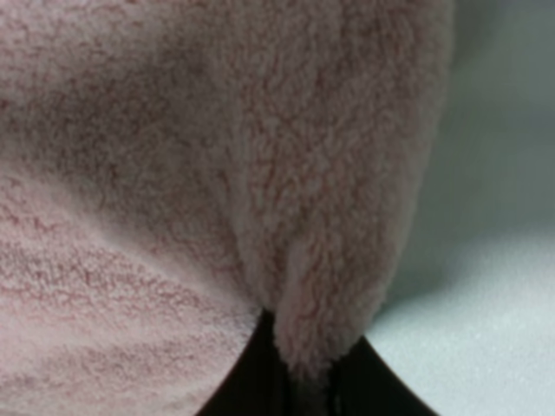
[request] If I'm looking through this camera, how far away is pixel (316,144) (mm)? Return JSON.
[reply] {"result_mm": 97}
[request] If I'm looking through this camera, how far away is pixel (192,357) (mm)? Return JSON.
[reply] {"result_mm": 128}
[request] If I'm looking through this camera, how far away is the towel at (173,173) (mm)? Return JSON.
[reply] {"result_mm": 104}
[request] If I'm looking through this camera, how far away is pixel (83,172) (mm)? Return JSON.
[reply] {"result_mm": 104}
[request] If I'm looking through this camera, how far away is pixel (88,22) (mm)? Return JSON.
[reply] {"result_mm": 89}
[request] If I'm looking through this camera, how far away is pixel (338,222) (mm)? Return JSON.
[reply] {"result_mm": 101}
